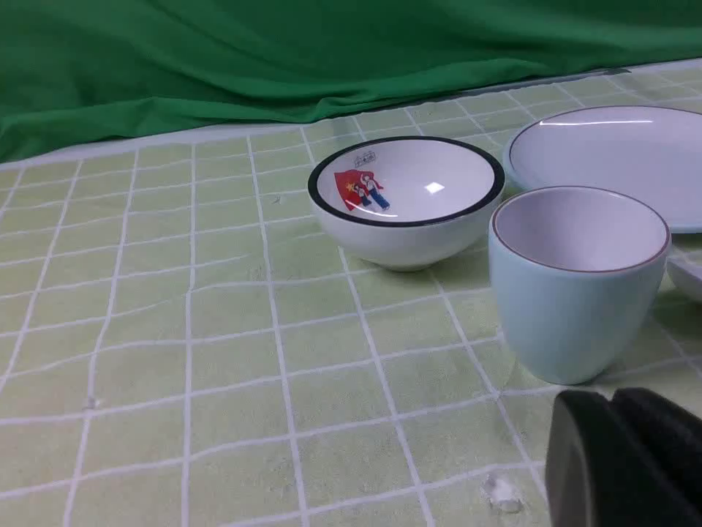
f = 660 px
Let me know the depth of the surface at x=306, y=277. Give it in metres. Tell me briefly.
In this image, the depth of the surface at x=306, y=277 is roughly 0.401 metres.
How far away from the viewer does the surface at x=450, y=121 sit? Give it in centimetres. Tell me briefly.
Along the camera's viewing axis, the surface at x=450, y=121 is 57.5 centimetres out.
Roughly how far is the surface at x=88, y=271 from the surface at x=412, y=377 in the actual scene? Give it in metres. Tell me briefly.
Measured point to point, the surface at x=88, y=271 and the surface at x=412, y=377 are 0.231 metres apart.
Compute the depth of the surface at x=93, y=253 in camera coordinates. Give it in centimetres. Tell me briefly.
From the lens, the surface at x=93, y=253 is about 44.7 centimetres away.
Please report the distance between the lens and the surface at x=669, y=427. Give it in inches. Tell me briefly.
The surface at x=669, y=427 is at a depth of 4.0 inches.
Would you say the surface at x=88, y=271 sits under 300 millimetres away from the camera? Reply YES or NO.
NO
